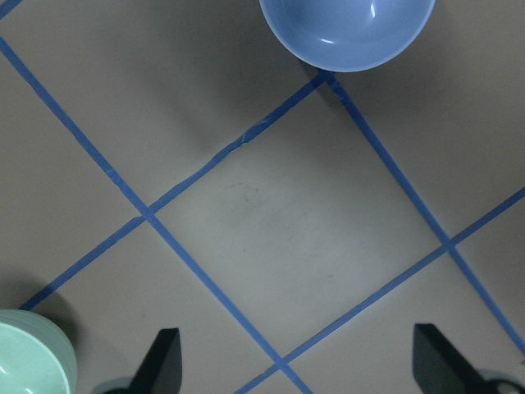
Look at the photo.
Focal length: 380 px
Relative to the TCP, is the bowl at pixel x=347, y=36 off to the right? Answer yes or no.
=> Yes
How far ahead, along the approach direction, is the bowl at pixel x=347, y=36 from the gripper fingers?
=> Roughly 0.23 m
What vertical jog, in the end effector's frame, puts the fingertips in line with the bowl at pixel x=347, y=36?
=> Up by 0.19 m
